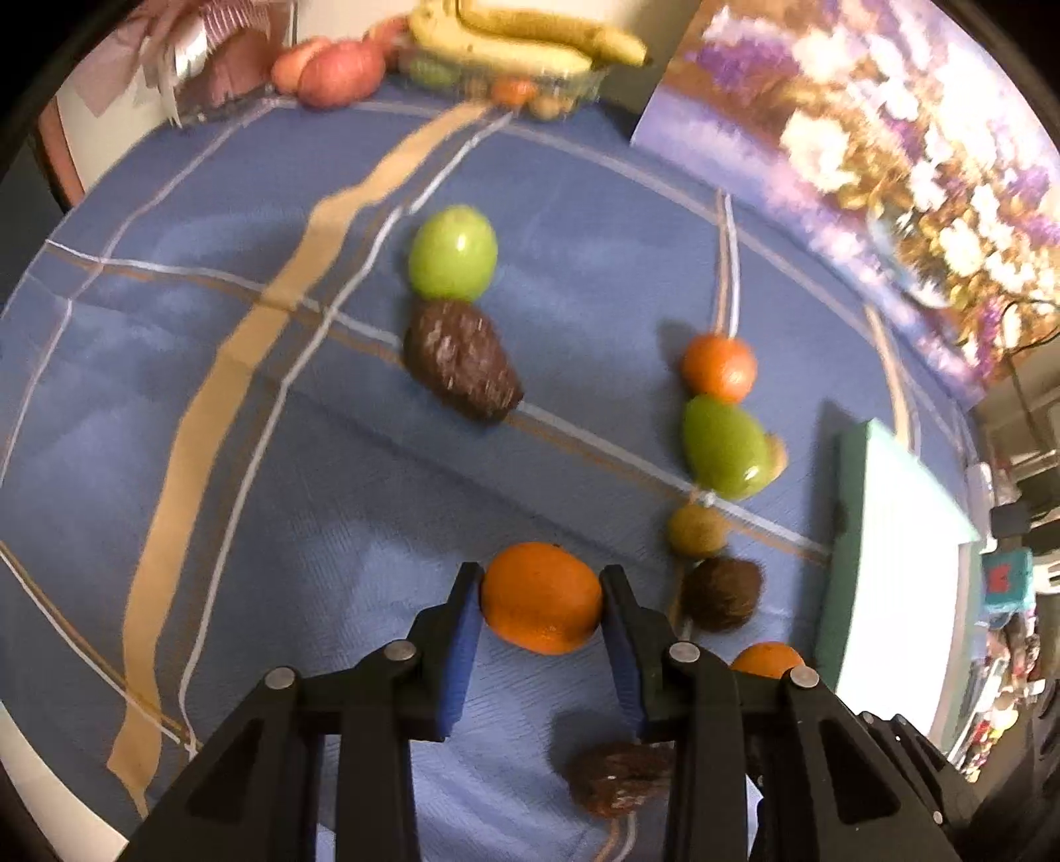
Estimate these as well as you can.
The estimated width of the dark brown fruit seen at column 454, row 354 is 35mm.
The dark brown fruit seen at column 454, row 354 lies at a distance from the wrinkled date seen at column 613, row 779 of about 170mm.
The dark brown fruit seen at column 454, row 354 sits 147mm from the camera.
